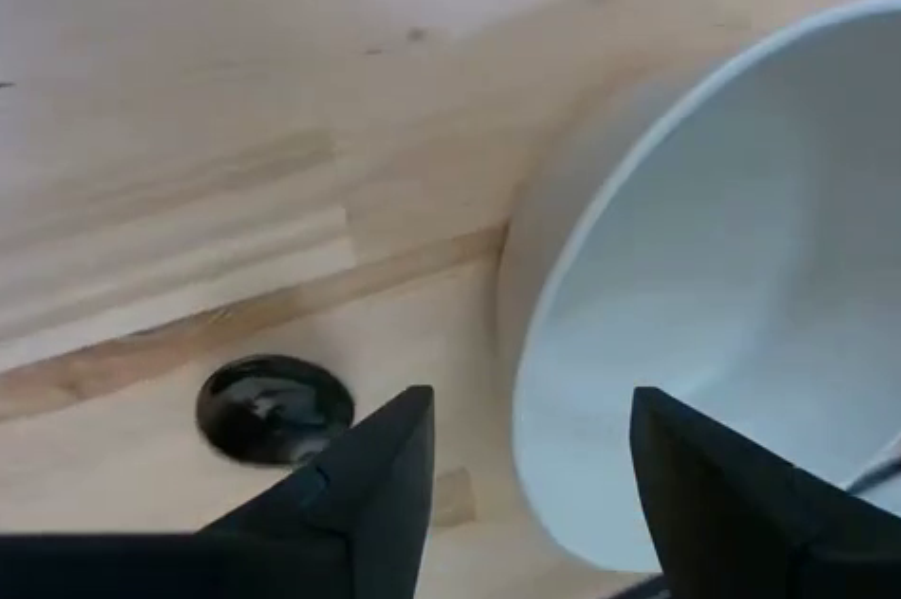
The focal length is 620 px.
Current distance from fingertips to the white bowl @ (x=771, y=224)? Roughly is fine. 16 cm
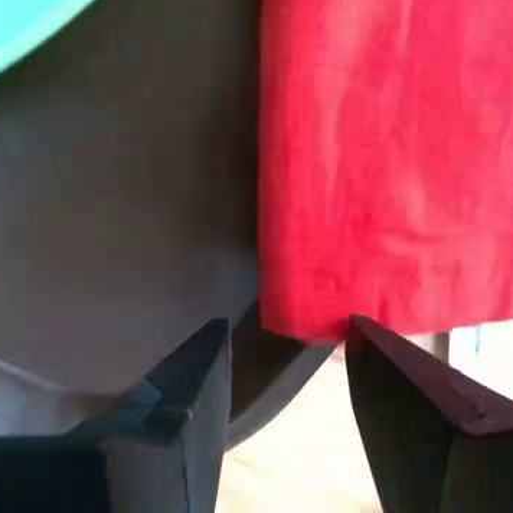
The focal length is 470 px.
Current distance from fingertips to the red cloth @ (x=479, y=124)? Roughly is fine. 8 cm
